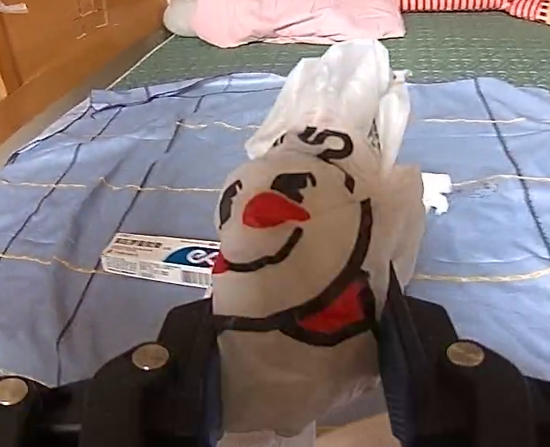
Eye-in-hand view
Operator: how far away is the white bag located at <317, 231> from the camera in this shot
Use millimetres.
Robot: 110 mm
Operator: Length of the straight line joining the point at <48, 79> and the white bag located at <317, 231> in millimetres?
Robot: 915 mm
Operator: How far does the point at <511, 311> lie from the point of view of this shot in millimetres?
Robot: 400 mm
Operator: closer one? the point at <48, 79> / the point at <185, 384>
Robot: the point at <185, 384>
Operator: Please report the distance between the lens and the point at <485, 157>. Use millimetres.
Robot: 589 mm
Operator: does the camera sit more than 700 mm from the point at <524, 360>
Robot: no
